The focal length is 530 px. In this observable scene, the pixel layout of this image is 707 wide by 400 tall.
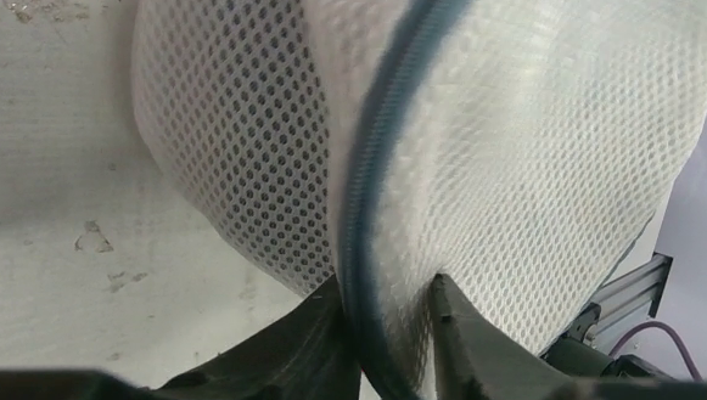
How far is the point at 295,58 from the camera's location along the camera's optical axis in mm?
134

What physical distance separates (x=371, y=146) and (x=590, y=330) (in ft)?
1.741

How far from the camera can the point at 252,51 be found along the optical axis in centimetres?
13.8

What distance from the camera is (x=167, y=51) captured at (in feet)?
0.497

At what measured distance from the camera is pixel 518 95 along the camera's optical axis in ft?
0.426

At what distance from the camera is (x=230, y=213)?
162mm

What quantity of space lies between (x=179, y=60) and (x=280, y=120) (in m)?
0.035

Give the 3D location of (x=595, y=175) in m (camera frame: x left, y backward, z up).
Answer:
(-0.081, -0.169, 0.008)

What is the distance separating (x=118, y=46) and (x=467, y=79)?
13.1cm

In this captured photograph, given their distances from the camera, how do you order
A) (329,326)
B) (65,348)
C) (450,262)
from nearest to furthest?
(329,326), (450,262), (65,348)

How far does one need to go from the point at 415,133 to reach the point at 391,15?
23 millimetres

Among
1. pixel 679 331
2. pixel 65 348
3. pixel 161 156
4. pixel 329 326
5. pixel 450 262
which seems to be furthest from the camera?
pixel 679 331

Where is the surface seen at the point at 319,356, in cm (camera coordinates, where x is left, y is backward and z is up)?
(0.5, -8.8, -2.6)

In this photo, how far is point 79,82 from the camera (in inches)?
7.27

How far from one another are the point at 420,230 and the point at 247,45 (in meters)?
0.065

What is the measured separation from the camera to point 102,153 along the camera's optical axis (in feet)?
0.642

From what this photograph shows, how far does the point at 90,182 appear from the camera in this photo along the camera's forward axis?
19.6 centimetres

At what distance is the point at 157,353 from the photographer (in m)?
0.232

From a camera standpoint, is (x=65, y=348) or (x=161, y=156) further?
(x=65, y=348)

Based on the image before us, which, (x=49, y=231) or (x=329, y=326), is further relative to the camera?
(x=49, y=231)

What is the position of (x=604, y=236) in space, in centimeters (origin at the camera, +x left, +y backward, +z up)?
(-9.1, -18.1, -1.3)

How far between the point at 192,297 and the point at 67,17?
117 millimetres
